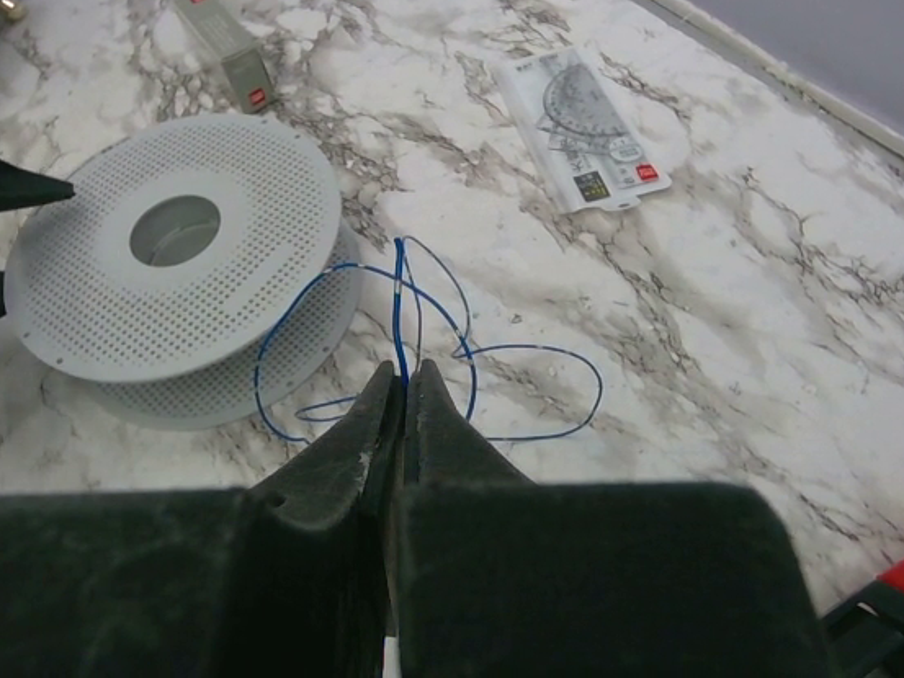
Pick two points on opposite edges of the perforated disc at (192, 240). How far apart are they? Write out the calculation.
True size ≈ 19.5 cm
Endpoints: (17, 328), (333, 170)
Size in pixels = √((333 − 17)² + (328 − 170)²) = 353 px
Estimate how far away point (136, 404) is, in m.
0.39
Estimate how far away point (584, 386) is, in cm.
36.8
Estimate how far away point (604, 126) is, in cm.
48.0
